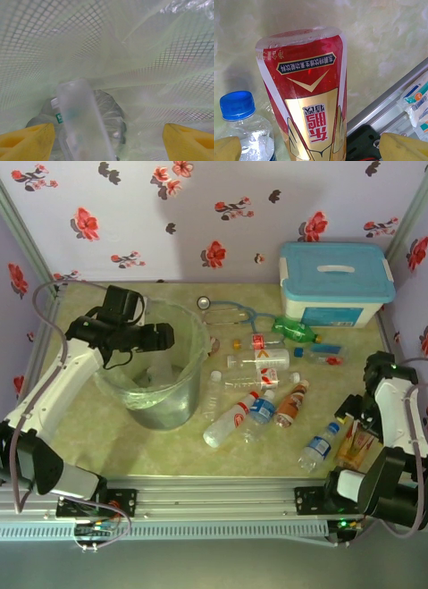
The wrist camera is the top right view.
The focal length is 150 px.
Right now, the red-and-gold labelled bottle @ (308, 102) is 27 mm from the gripper tips.
